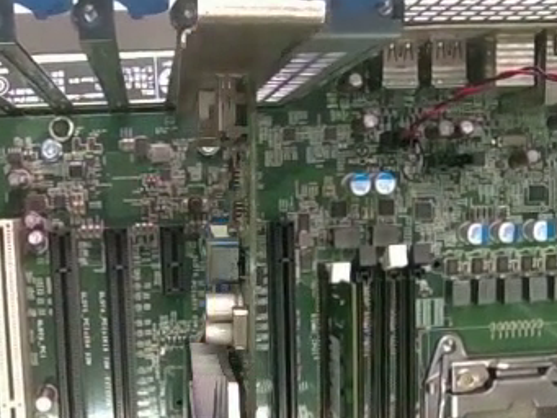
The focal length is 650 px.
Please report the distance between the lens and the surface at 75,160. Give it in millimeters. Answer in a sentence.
Seen from the camera, the surface at 75,160 lies at a depth of 234 mm.
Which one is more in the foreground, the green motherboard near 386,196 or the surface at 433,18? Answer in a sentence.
Of the two, the green motherboard near 386,196 and the surface at 433,18, the one nearest the camera is the surface at 433,18.
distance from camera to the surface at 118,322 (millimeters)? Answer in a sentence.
Measured from the camera, the surface at 118,322 is 236 mm away.
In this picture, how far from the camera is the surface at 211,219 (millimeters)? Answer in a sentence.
The z-distance from the camera to the surface at 211,219 is 245 mm.
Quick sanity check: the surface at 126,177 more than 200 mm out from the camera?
Yes
